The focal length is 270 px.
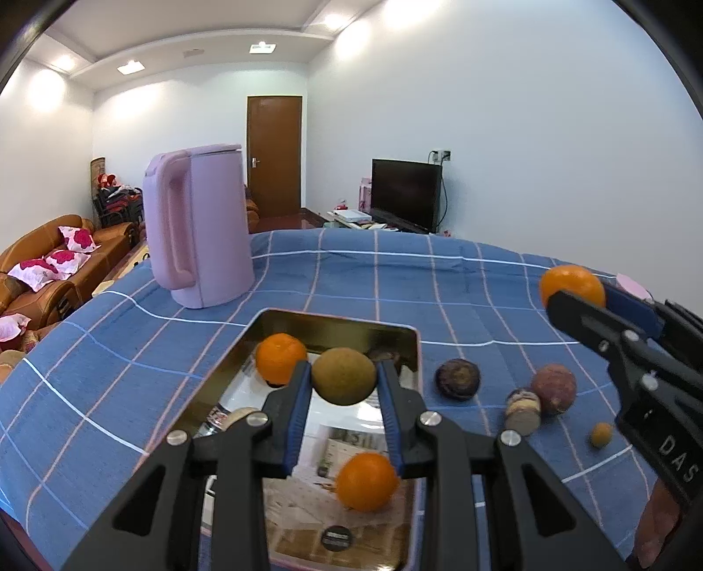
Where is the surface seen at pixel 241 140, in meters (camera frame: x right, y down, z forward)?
(-1.553, -2.425, 3.335)

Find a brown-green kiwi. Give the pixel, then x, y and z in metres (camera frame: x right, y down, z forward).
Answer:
(344,376), at (0.000, 0.031, 0.107)

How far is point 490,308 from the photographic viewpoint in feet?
1.164

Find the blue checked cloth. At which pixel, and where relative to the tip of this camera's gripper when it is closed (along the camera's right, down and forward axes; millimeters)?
(351,281), offset (12, -62, 266)

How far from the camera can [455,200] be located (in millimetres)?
1529

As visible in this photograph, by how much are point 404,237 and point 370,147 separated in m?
2.269

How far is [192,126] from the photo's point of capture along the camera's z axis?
9.433 feet

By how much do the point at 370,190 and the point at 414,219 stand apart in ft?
2.167

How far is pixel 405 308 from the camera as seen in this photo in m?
0.350

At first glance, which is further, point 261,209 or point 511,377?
point 261,209

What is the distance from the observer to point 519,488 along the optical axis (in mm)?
44

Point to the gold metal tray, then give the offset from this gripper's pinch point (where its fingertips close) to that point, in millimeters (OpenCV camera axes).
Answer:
(306, 323), offset (-35, -13, 122)

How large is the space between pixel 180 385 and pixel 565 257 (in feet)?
4.684

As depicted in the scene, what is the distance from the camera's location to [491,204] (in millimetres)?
1290

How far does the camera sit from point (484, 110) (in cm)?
109.9

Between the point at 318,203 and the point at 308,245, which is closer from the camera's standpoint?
the point at 308,245

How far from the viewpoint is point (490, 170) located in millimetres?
1222

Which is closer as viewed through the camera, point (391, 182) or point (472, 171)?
point (472, 171)

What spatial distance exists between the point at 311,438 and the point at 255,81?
463.5cm

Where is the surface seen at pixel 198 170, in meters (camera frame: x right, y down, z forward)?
(-0.171, -0.152, 0.255)
